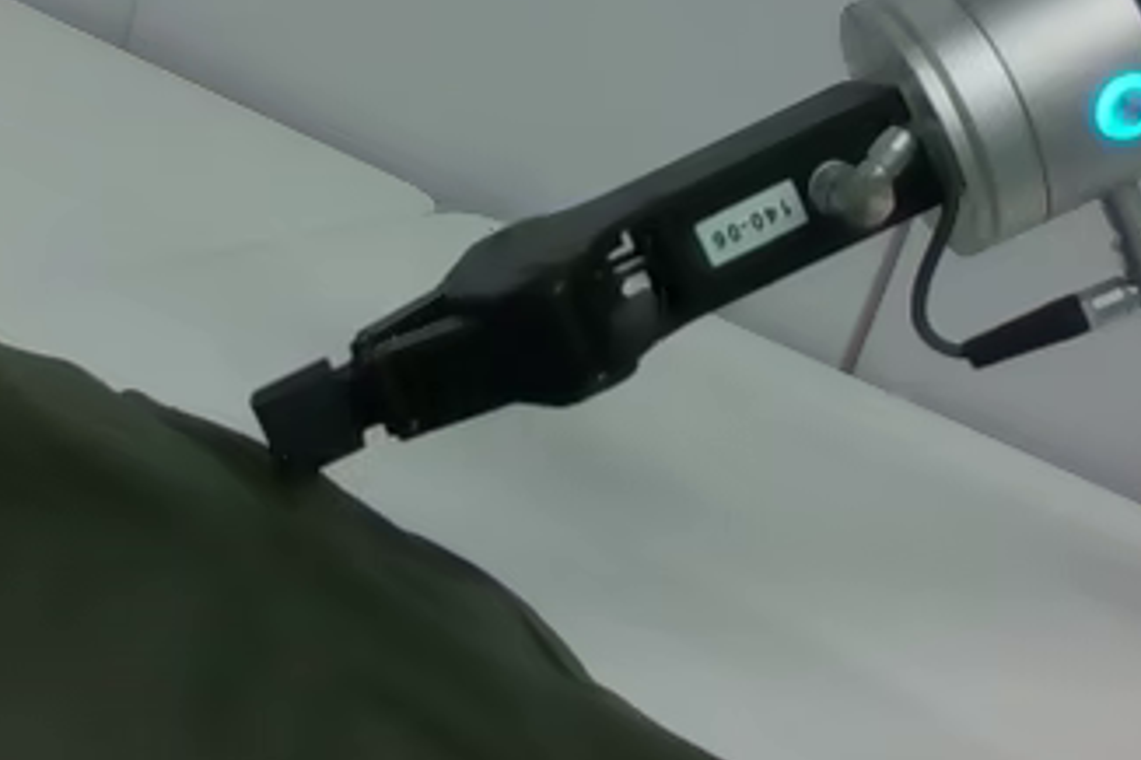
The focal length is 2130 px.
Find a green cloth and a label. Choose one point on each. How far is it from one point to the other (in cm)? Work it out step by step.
Green cloth: pixel (1, 730), depth ≈ 42.8 cm
Label: pixel (764, 215), depth ≈ 47.4 cm
Difference in the image plane ≈ 19.3 cm
Depth difference = 47.4 - 42.8 = 4.6 cm
Total distance = √(difference in the image plane² + depth difference²) = √(19.3² + 4.6²) = 19.8 cm
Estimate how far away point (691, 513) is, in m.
0.672
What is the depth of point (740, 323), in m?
0.904
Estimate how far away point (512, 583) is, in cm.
57.7
